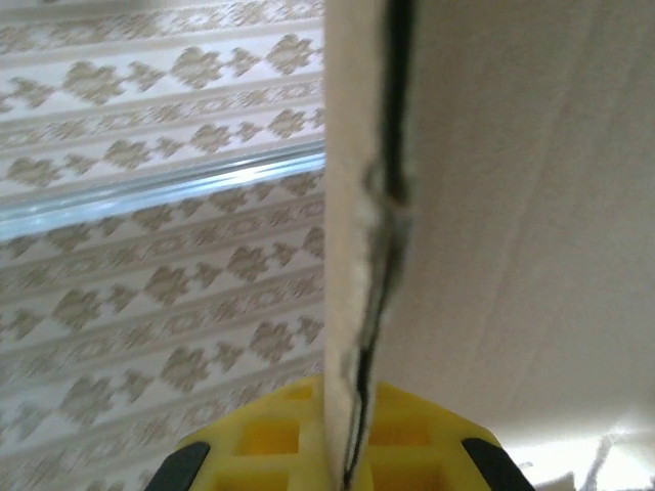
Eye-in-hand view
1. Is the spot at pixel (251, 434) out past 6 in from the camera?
No
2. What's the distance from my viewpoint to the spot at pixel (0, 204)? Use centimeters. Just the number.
63.0
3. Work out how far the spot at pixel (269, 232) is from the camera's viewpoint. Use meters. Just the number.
0.719
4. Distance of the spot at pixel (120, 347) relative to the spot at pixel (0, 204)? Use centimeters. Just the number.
30.5
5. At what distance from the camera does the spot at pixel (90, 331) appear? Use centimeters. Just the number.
60.4
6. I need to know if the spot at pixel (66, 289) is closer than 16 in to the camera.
No
